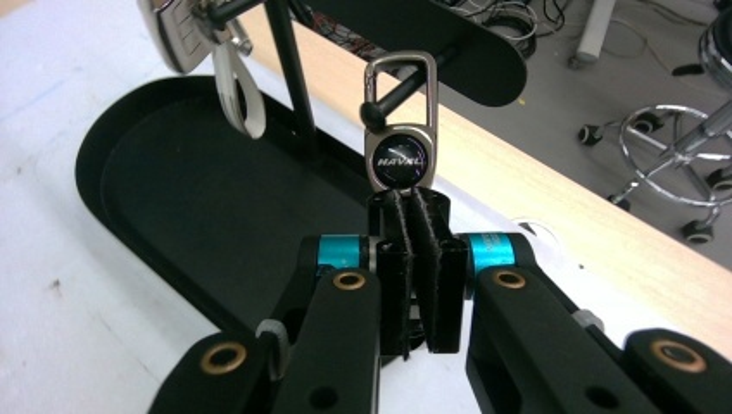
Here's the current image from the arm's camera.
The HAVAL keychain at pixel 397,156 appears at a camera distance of twelve centimetres.
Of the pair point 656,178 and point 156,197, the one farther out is point 656,178.
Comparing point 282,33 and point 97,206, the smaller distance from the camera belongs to point 282,33.
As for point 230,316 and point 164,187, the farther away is point 164,187.
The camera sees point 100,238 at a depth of twenty-eight centimetres.
